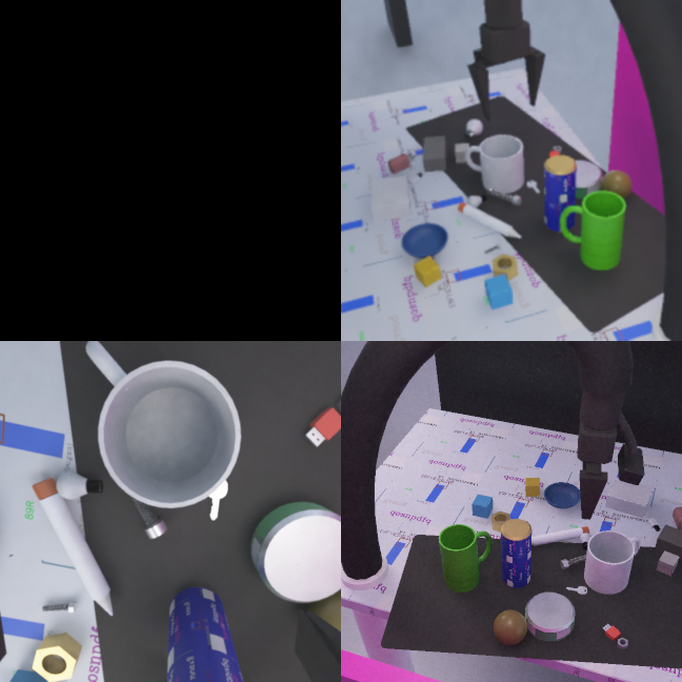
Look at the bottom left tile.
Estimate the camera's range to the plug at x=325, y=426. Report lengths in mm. 233 mm from the camera.
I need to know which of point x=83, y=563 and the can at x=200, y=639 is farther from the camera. My answer is point x=83, y=563.
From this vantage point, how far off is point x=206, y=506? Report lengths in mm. Around 264 mm.
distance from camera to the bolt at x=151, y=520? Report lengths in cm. Roughly 25.3 cm from the viewpoint.
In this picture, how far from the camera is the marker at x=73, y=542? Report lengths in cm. The camera is 25.6 cm from the marker at x=73, y=542.
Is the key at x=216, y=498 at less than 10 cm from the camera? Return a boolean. False
